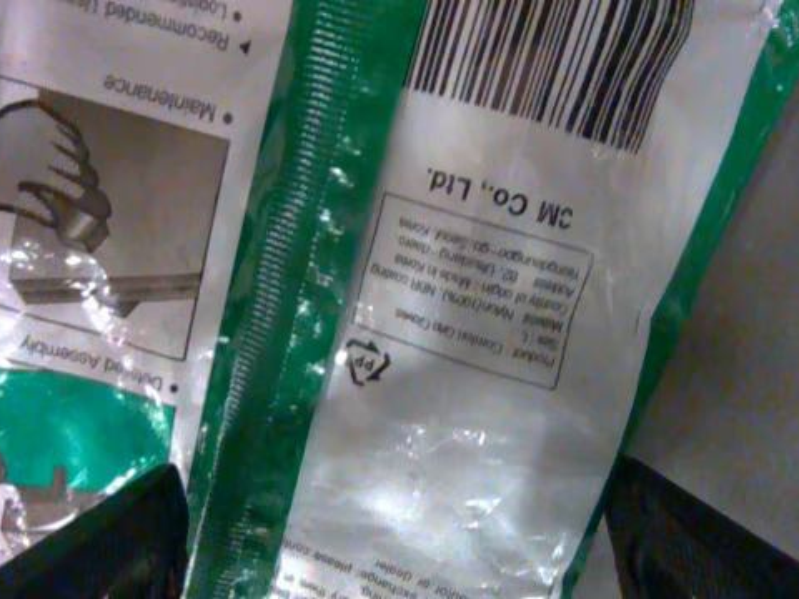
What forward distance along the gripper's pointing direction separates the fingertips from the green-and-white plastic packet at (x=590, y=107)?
1.4 centimeters
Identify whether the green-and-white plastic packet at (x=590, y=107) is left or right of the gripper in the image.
right
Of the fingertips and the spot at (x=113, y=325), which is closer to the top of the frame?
the spot at (x=113, y=325)
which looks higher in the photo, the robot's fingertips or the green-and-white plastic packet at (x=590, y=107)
the green-and-white plastic packet at (x=590, y=107)
